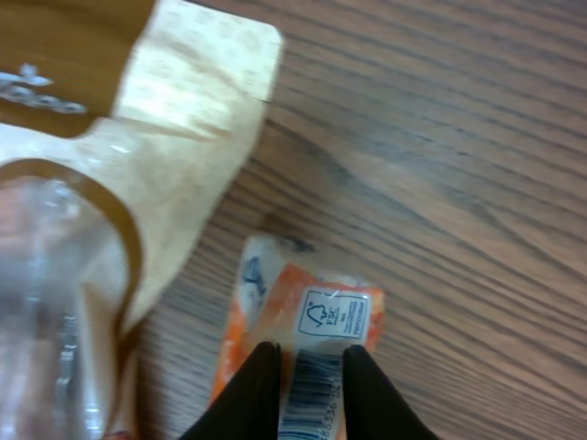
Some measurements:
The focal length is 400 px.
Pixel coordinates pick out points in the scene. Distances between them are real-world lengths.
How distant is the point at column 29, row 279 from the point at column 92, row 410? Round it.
2 inches
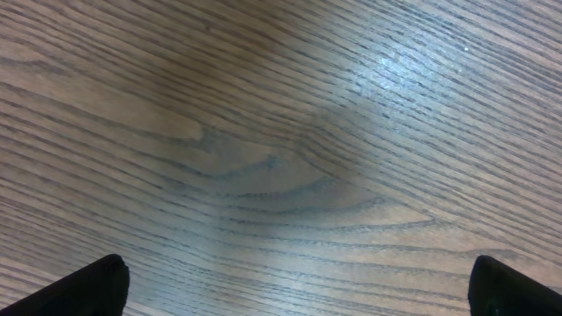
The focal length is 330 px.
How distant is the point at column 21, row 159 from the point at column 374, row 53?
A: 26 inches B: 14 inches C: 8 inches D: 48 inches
C
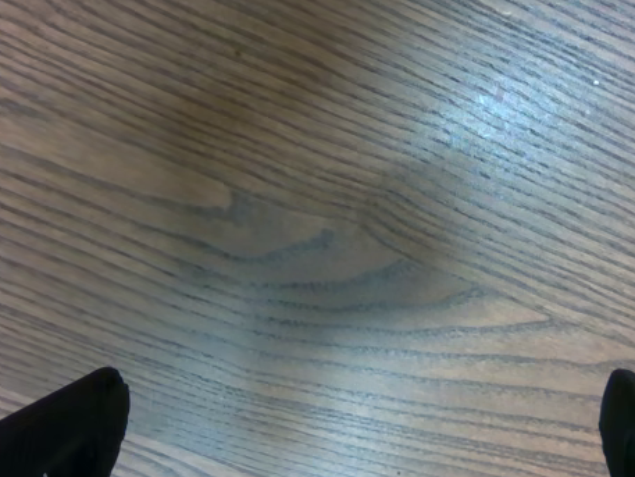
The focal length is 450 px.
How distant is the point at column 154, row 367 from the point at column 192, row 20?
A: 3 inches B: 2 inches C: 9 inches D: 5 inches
D
